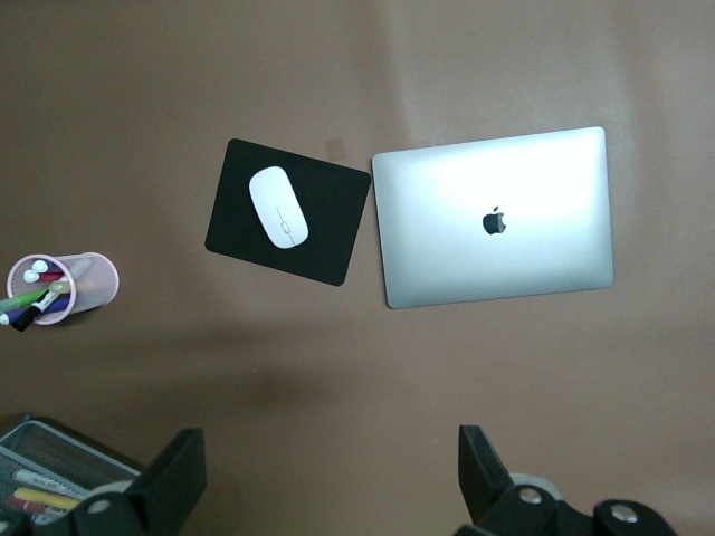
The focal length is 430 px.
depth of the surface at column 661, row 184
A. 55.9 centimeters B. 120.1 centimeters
A
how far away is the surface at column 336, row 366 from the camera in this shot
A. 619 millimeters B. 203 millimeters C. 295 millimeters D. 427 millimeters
A
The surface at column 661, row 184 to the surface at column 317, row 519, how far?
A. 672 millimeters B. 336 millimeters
A
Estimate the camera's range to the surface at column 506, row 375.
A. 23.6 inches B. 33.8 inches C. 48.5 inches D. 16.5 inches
A
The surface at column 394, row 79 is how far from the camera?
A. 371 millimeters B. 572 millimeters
B
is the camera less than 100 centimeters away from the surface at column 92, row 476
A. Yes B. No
A
